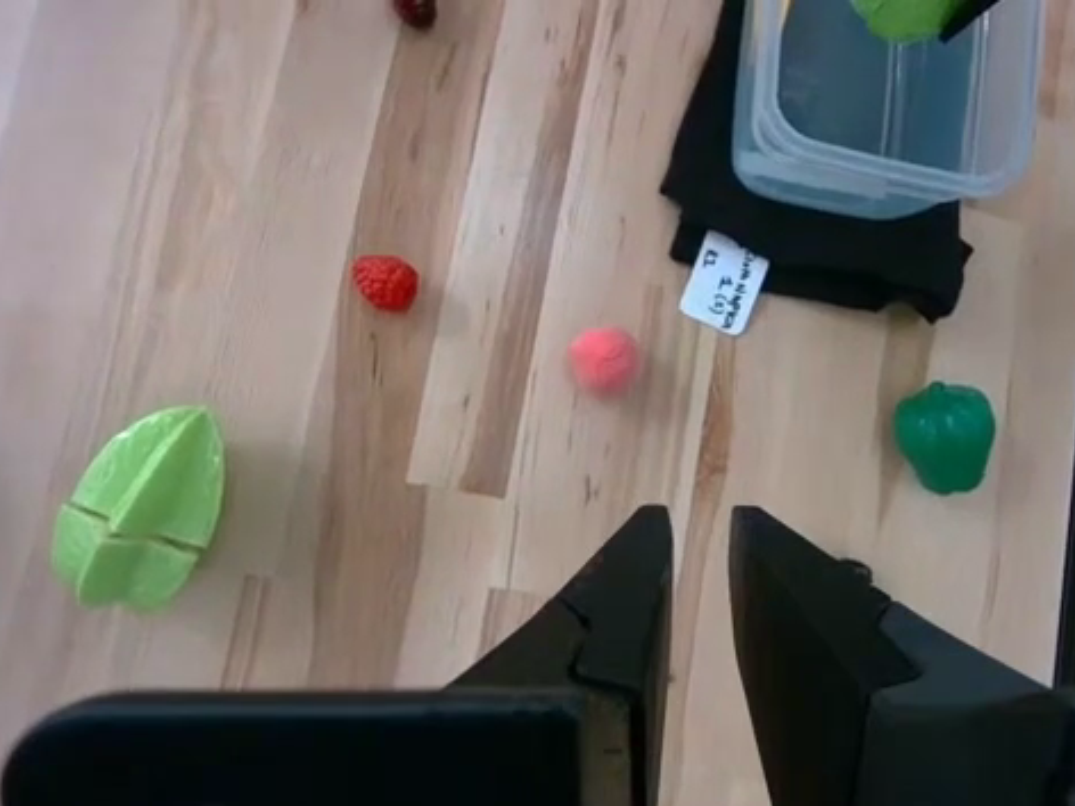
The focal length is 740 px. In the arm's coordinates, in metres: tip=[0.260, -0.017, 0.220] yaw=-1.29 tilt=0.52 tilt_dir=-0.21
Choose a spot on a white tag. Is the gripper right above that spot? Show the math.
White tag: pixel (723, 288)
Going straight down, the gripper lands at: (531, 512)
Error right in the image ≈ 0.092 m
Error up in the image ≈ 0.111 m
Image right, in the arm's axes = (cos(yaw), sin(yaw)) = (cos(-1.29), sin(-1.29)) = (0.277, -0.961)
Image up, in the arm's axes = (-sin(yaw), cos(yaw)) = (0.961, 0.277)
Move = error right × image right + error up × image up = 0.092 × (0.277, -0.961) + 0.111 × (0.961, 0.277) = (0.132, -0.058) m
Target = tip + move = (0.260, -0.017) + (0.132, -0.058) = (0.392, -0.075) m
Length of the move = √(0.132² + (-0.058)²) = 0.144 m
Lined up (within 0.02 m)? 0.144 ≥ 0.02, so no
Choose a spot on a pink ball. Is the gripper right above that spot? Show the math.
Pink ball: pixel (602, 349)
Going straight down, the gripper lands at: (531, 512)
Error right in the image ≈ 0.027 m
Error up in the image ≈ 0.072 m
Image right, in the arm's axes = (cos(yaw), sin(yaw)) = (cos(-1.29), sin(-1.29)) = (0.277, -0.961)
Image up, in the arm's axes = (-sin(yaw), cos(yaw)) = (0.961, 0.277)
Move = error right × image right + error up × image up = 0.027 × (0.277, -0.961) + 0.072 × (0.961, 0.277) = (0.077, -0.006) m
Target = tip + move = (0.260, -0.017) + (0.077, -0.006) = (0.337, -0.023) m
Length of the move = √(0.077² + (-0.006)²) = 0.077 m
Lined up (within 0.02 m)? 0.077 ≥ 0.02, so no
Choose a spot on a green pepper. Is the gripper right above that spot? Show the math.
Green pepper: pixel (941, 417)
Going straight down, the gripper lands at: (531, 512)
Error right in the image ≈ 0.193 m
Error up in the image ≈ 0.045 m
Image right, in the arm's axes = (cos(yaw), sin(yaw)) = (cos(-1.29), sin(-1.29)) = (0.277, -0.961)
Image up, in the arm's axes = (-sin(yaw), cos(yaw)) = (0.961, 0.277)
Move = error right × image right + error up × image up = 0.193 × (0.277, -0.961) + 0.045 × (0.961, 0.277) = (0.097, -0.173) m
Target = tip + move = (0.260, -0.017) + (0.097, -0.173) = (0.357, -0.190) m
Length of the move = √(0.097² + (-0.173)²) = 0.198 m
Lined up (within 0.02 m)? 0.198 ≥ 0.02, so no
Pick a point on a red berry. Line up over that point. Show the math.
Red berry: pixel (383, 276)
Going straight down, the gripper lands at: (531, 512)
Error right in the image ≈ -0.066 m
Error up in the image ≈ 0.099 m
Image right, in the arm's axes = (cos(yaw), sin(yaw)) = (cos(-1.29), sin(-1.29)) = (0.277, -0.961)
Image up, in the arm's axes = (-sin(yaw), cos(yaw)) = (0.961, 0.277)
Move = error right × image right + error up × image up = -0.066 × (0.277, -0.961) + 0.099 × (0.961, 0.277) = (0.077, 0.091) m
Target = tip + move = (0.260, -0.017) + (0.077, 0.091) = (0.337, 0.074) m
Length of the move = √(0.077² + 0.091²) = 0.119 m
Already lined up (within 0.02 m)? 0.119 ≥ 0.02, so no
